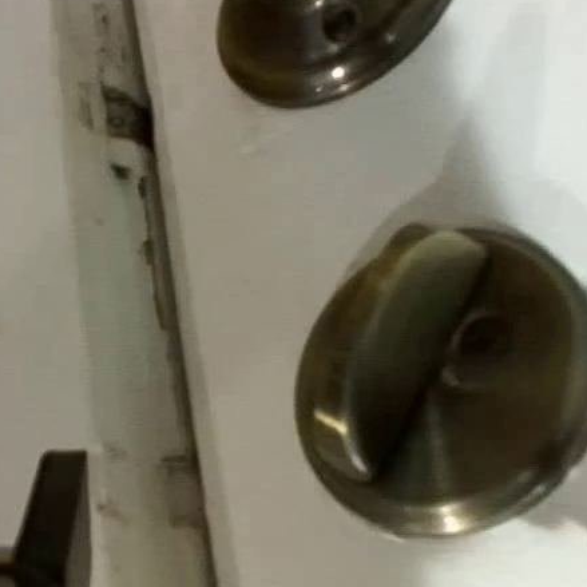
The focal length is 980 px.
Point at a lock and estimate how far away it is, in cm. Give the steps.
Pixel: (452, 376)
Endpoints: (333, 495), (568, 273)
Apparent span = sqrt((568 - 333)**2 + (495 - 273)**2) = 323 px
Real span ~ 6.2 cm
Depth = focal length * real span / apparent span = 980 * 6.2 / 323 = 18.8 cm
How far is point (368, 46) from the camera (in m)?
0.24
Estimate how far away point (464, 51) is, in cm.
22.6
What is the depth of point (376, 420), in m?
0.19
